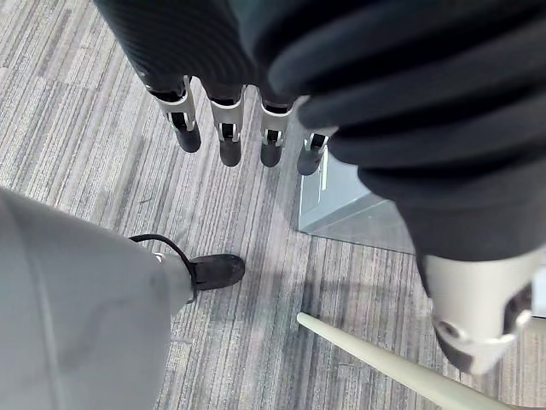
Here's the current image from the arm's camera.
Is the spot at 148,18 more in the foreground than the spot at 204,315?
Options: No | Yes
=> Yes
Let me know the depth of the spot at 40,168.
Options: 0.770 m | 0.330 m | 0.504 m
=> 0.504 m
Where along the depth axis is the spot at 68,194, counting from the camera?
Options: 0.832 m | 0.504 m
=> 0.504 m
